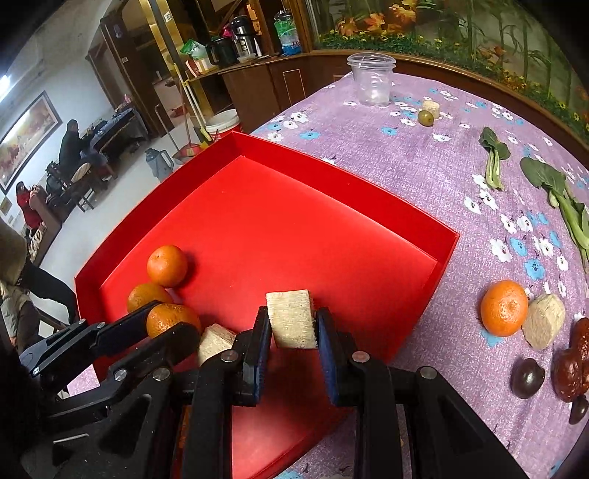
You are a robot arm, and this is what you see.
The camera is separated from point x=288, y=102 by 1.175 meters.
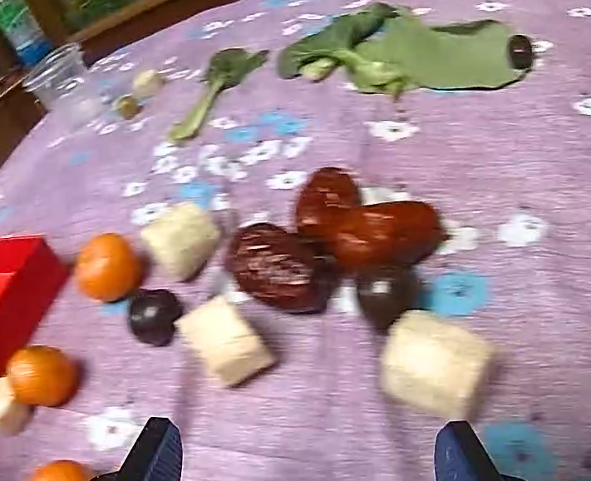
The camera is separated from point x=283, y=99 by 0.369 meters.
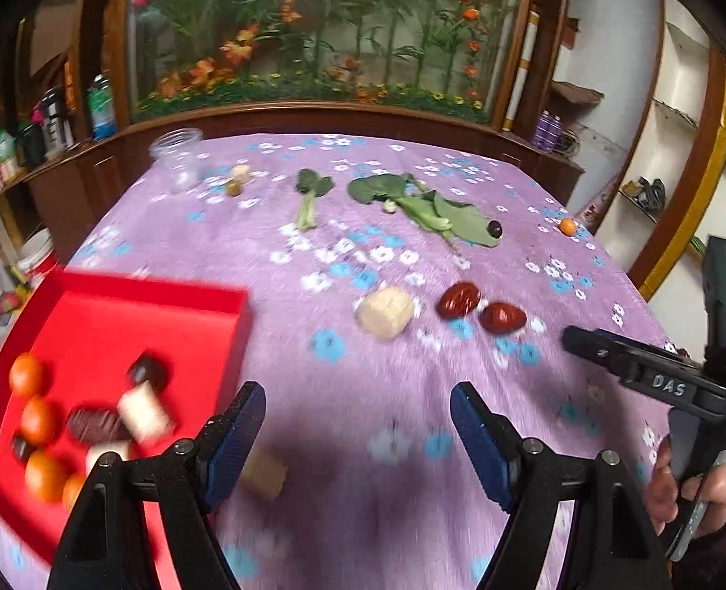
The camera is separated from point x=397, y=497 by 0.142 meters.
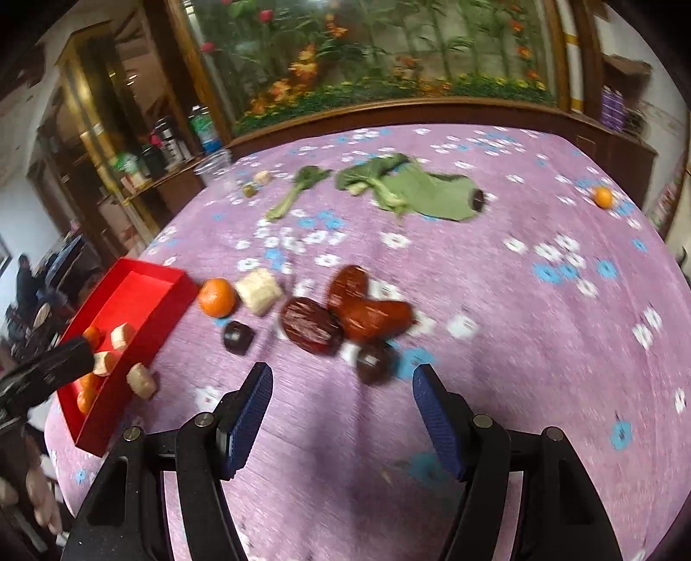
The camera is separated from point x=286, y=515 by 0.111 meters.
